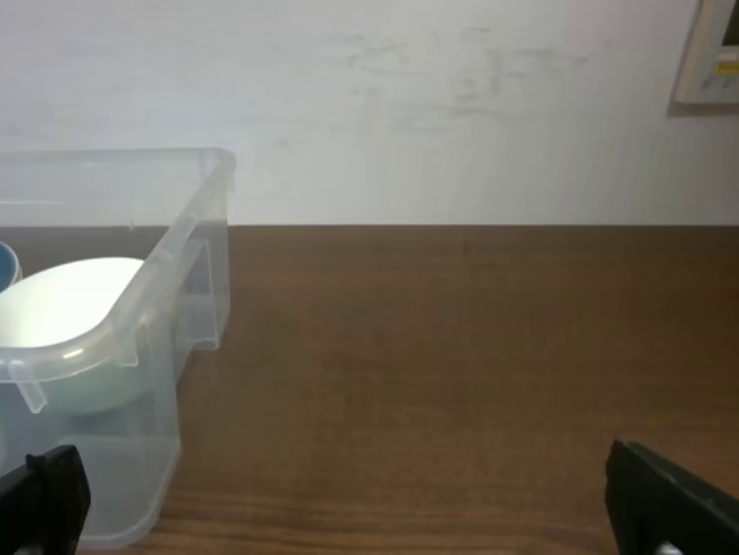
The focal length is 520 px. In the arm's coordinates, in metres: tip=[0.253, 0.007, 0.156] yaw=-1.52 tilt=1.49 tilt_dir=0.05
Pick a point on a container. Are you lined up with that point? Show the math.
Container: at (124, 204)
Spot straight below the gripper: below the image
Gap right in the image ≈ -0.179 m
Gap up in the image ≈ 0.344 m
Image right, in the arm's axes = (cos(yaw), sin(yaw)) = (cos(-1.52), sin(-1.52)) = (0.051, -0.999)
Image up, in the arm's axes = (-sin(yaw), cos(yaw)) = (0.999, 0.051)
Move = gap right · image right + gap up · image up = -0.179 · (0.051, -0.999) + 0.344 · (0.999, 0.051) = (0.335, 0.196) m
Goal = tip + move = (0.253, 0.007) + (0.335, 0.196) = (0.588, 0.203) m
Distance to move = √(0.335² + 0.196²) = 0.388 m
Lined up (within 0.02 m)? 0.388 ≥ 0.02, so no
